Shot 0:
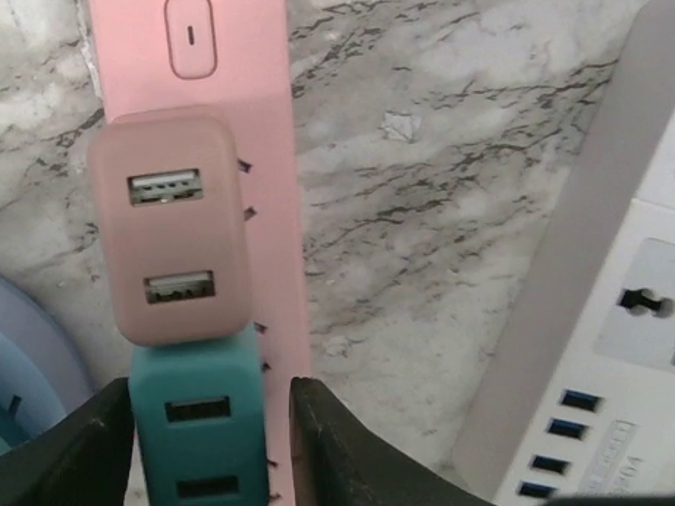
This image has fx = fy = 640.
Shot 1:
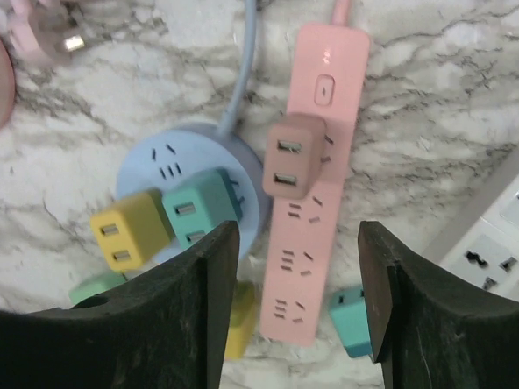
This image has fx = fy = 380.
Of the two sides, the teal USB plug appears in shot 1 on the right.
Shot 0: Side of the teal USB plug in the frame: left.
